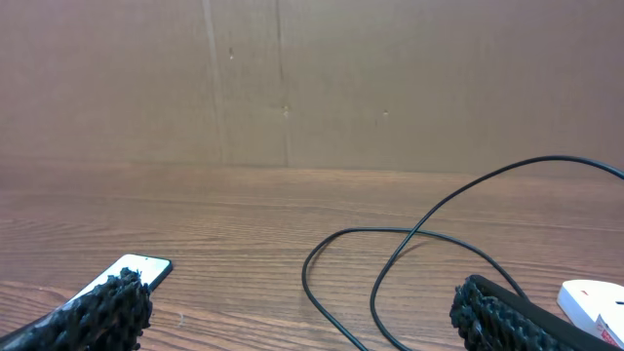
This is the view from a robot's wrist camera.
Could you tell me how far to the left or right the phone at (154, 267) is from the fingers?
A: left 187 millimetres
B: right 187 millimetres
A
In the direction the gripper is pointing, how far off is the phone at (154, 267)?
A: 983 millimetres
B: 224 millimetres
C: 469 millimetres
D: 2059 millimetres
B
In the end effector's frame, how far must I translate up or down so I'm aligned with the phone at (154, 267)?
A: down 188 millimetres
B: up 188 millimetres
A
